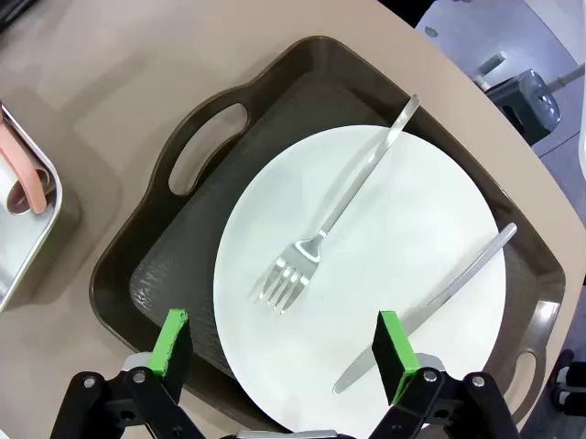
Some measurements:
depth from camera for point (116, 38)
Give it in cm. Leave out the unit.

24.0

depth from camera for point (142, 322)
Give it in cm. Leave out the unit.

21.5

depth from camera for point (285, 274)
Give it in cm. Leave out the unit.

23.0

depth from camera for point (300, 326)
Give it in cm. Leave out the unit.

23.0

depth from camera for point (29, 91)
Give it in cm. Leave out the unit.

21.8

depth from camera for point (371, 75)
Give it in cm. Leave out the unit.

25.8

